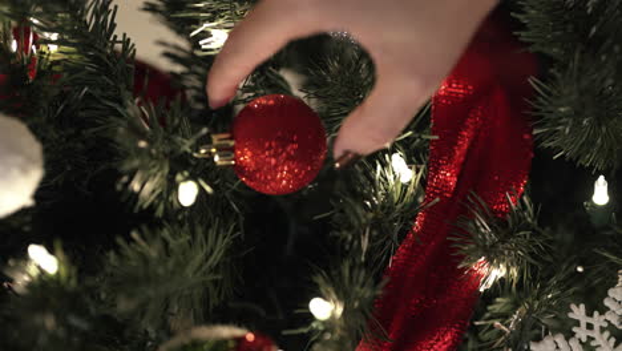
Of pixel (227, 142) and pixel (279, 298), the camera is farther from pixel (279, 298).
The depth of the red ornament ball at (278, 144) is 51.5 cm.
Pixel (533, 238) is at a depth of 57.7 cm.
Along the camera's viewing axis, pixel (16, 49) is 56.5 cm out.
